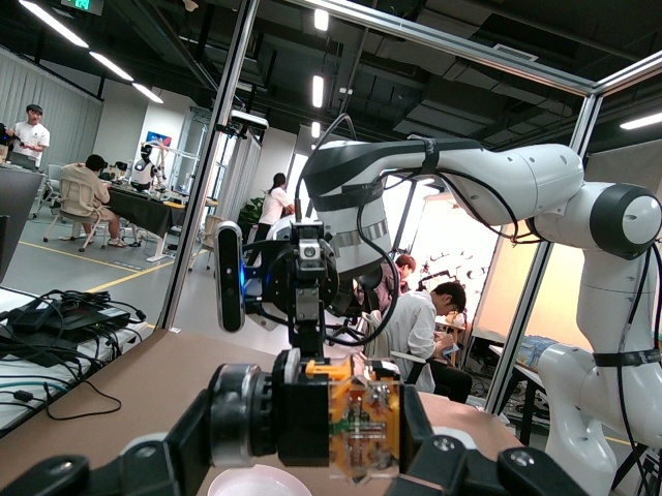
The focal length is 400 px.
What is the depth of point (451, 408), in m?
1.38
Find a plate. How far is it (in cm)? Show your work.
Position in the image: (261, 479)
Edges: (214, 479), (298, 479)
Size in pixels = 298 − 214 = 84 px
Physical size ≈ 15.1 cm
Depth = focal length × physical size ÷ size in pixels = 400 × 15.1 ÷ 84 = 71.9 cm
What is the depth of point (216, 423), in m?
0.14
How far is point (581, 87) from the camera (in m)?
1.26
